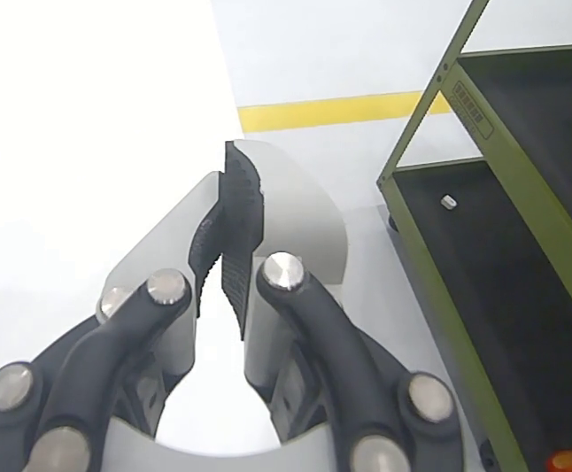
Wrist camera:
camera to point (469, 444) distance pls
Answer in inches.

I'd say 34.6 inches.

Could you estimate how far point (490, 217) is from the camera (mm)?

Its depth is about 969 millimetres.

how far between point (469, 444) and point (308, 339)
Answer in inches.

roughly 37.0 inches

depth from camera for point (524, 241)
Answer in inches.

Roughly 37.3 inches.

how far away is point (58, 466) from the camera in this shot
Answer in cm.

It's about 5.6 centimetres away.

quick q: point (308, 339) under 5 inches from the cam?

Yes

